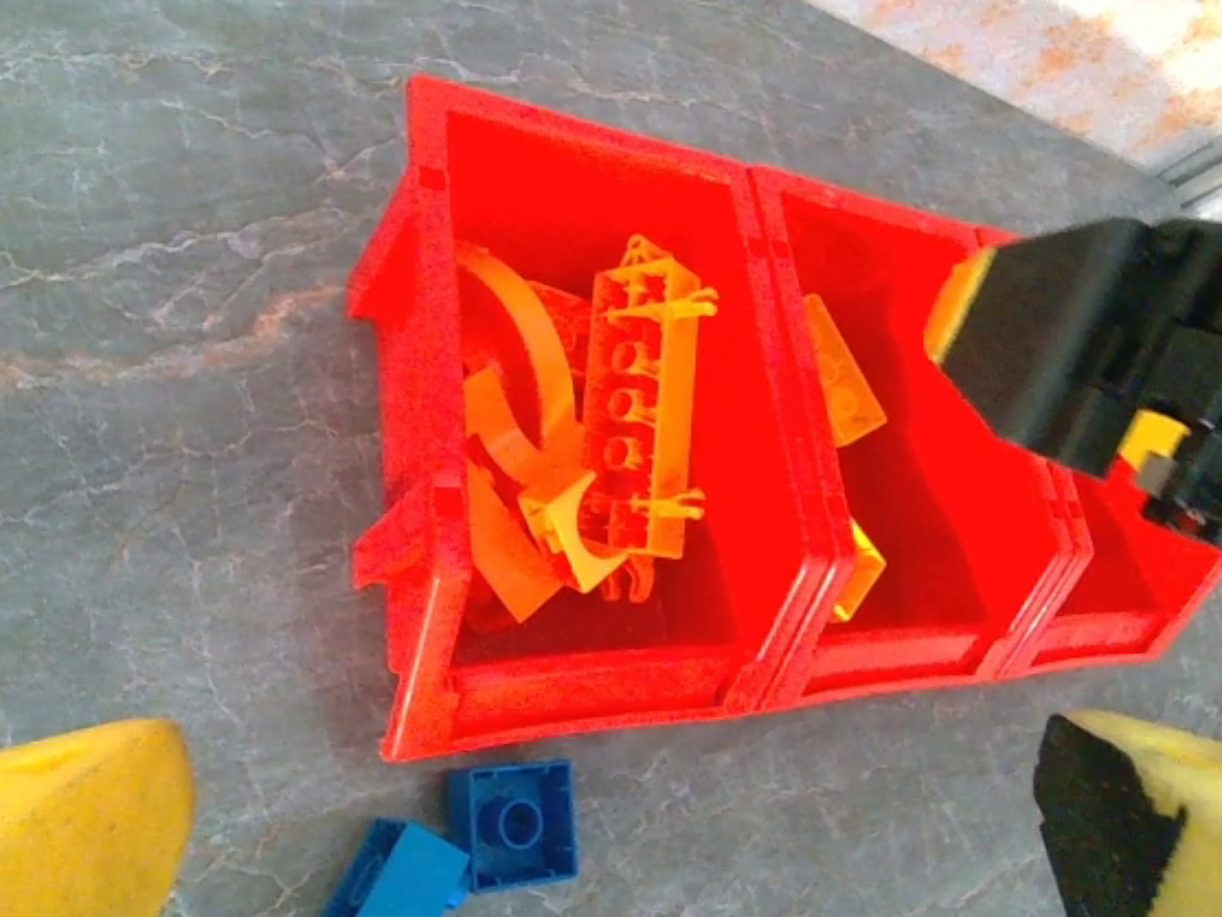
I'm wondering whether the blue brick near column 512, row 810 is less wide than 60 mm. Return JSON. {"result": true}
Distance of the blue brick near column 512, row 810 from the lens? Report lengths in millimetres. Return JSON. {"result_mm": 248}
